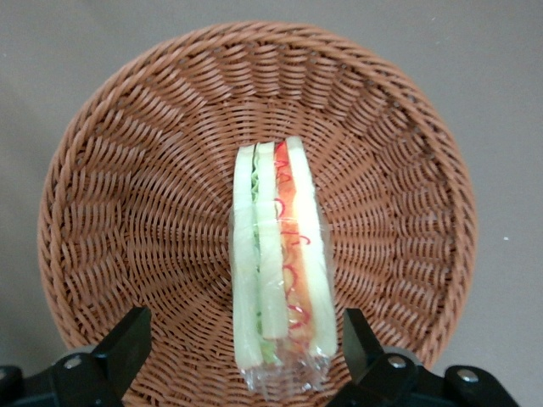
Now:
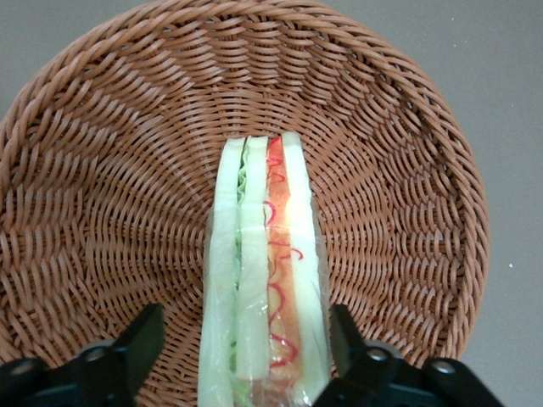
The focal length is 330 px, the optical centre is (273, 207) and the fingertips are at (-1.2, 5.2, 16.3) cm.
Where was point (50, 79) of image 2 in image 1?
[91, 112]
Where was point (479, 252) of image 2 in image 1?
[468, 227]
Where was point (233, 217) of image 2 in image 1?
[250, 214]
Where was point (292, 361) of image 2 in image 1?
[306, 323]
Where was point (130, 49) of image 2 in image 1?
[153, 80]
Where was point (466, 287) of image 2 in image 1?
[458, 260]
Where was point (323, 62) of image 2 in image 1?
[317, 73]
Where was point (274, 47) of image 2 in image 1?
[273, 64]
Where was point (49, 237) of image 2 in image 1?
[98, 243]
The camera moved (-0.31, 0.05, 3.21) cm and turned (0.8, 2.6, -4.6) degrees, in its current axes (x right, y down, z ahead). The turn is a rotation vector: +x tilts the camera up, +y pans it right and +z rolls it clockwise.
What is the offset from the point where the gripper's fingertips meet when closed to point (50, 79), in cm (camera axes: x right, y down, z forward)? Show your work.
Match in image 1: (91, 112)
Lens distortion: small
Without the rotation = (91, 112) rotated by (-0.8, -2.6, 4.6) degrees = (80, 99)
Parallax in x = 80 - 50 = 30 px
Pixels from centre = 80 - 273 = -193 px
Depth = (focal length * move right - pixels from centre * move ahead) / parallax = (330 * (-0.31) - (-193) * 3.21) / 30 = (-102.3 - (-619.53)) / 30 = 517.23 / 30 = 17.2 cm
Right of the camera = (x - centre x) * depth / focal length = (50 - 273) * 17.2 / 330 = -11.6 cm
Down from the camera = (y - centre y) * depth / focal length = (79 - 207) * 17.2 / 330 = -6.7 cm
From the fingertips = (right, down, depth) - fingertips = (-11.6, -6.7, 17.2) - (-1.2, 5.2, 16.3) = (-10.4, -11.9, 0.9) cm
If I closed now, would that point be between the fingertips? no
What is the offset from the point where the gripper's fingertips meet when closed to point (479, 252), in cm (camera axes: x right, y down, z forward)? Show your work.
Match in image 1: (468, 227)
Lens distortion: small
Without the rotation = (468, 227) rotated by (-0.8, -2.6, 4.6) degrees = (446, 246)
Parallax in x = 446 - 479 = -33 px
Pixels from centre = 446 - 273 = 173 px
Depth = (focal length * move right - pixels from centre * move ahead) / parallax = (330 * (-0.31) - 173 * 3.21) / (-33) = (-102.3 - 555.33) / (-33) = -657.63 / (-33) = 19.9 cm
Right of the camera = (x - centre x) * depth / focal length = (479 - 273) * 19.9 / 330 = 12.4 cm
Down from the camera = (y - centre y) * depth / focal length = (252 - 207) * 19.9 / 330 = 2.7 cm
From the fingertips = (right, down, depth) - fingertips = (12.4, 2.7, 19.9) - (-1.2, 5.2, 16.3) = (13.6, -2.5, 3.6) cm
If I closed now, would that point be between the fingertips? no
